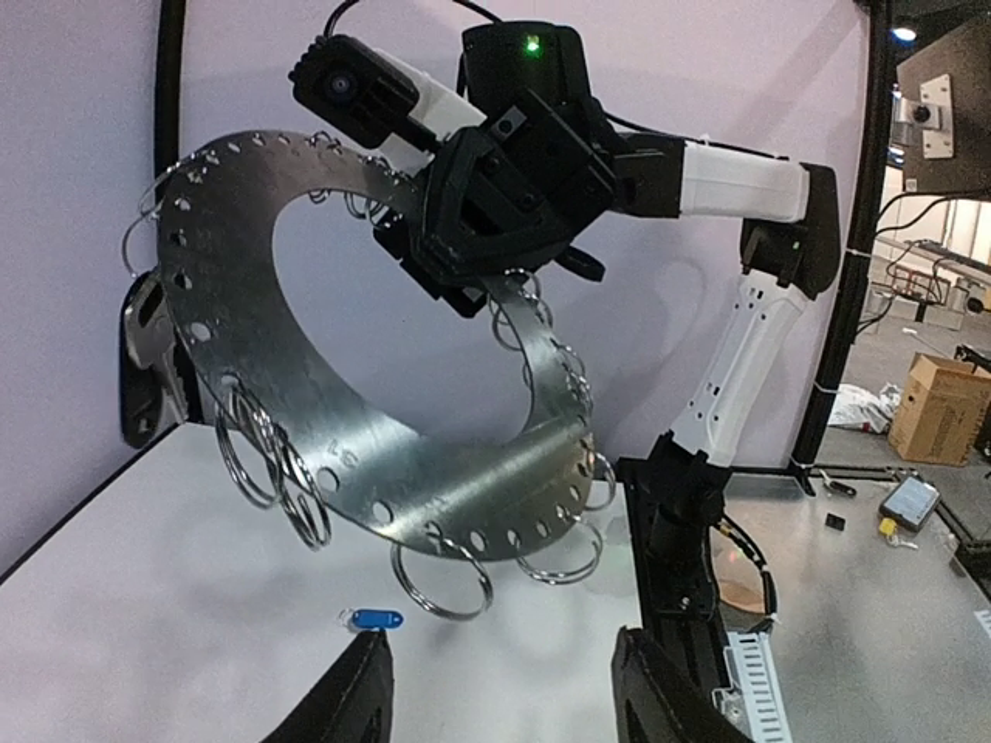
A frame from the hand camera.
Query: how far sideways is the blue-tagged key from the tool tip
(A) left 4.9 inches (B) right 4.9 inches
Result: (A)
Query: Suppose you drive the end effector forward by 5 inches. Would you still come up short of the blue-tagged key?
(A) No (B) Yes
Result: (B)
